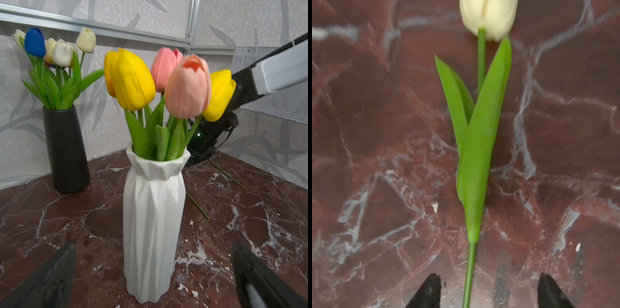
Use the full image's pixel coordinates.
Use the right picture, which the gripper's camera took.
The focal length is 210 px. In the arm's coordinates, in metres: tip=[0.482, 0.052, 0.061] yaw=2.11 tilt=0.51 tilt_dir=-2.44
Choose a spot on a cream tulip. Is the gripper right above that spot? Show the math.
Cream tulip: at (489, 8)
Where the gripper would land: (491, 246)
Gap right in the picture ≈ 0.001 m
Gap up in the picture ≈ 0.143 m
Picture right, in the arm's axes = (cos(yaw), sin(yaw)) = (cos(2.11), sin(2.11)) = (-0.513, 0.858)
Picture up, in the arm's axes = (-sin(yaw), cos(yaw)) = (-0.858, -0.513)
Move = gap right × picture right + gap up × picture up = 0.001 × (-0.513, 0.858) + 0.143 × (-0.858, -0.513) = (-0.123, -0.073) m
New position = tip + move = (0.482, 0.052) + (-0.123, -0.073) = (0.359, -0.021) m
Distance to move = √((-0.123)² + (-0.073)²) = 0.143 m
Lined up (within 0.02 m)? 0.143 ≥ 0.02, so no
